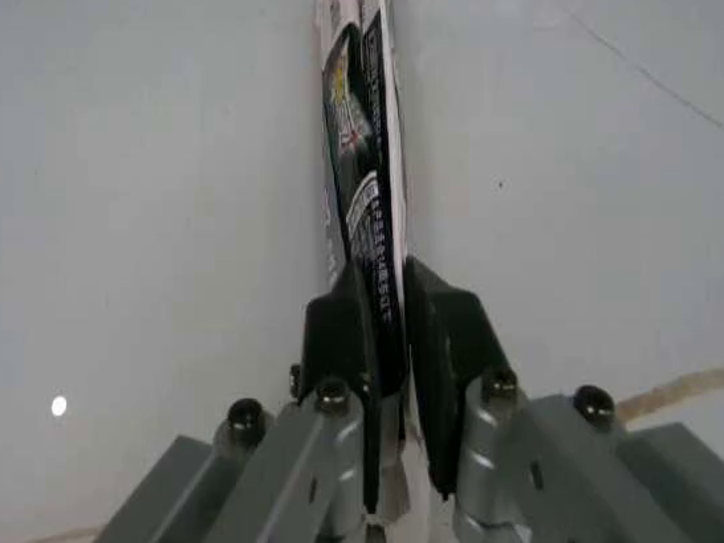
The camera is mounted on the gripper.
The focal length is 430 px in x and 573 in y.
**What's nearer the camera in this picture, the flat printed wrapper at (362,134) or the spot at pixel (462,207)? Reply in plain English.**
Of the flat printed wrapper at (362,134) and the spot at pixel (462,207), nearest the camera position is the flat printed wrapper at (362,134).

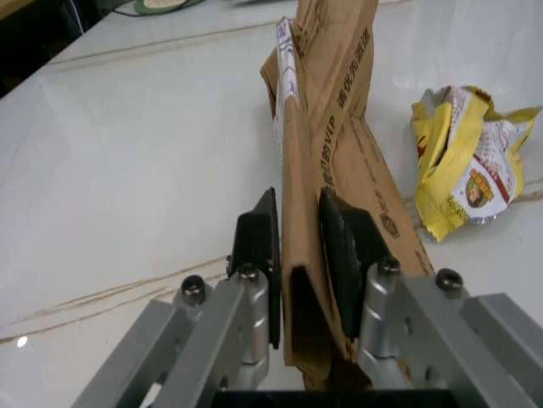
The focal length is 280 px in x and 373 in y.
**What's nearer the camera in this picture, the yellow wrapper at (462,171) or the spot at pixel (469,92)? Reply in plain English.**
Of the yellow wrapper at (462,171) and the spot at pixel (469,92), nearest the camera position is the yellow wrapper at (462,171).

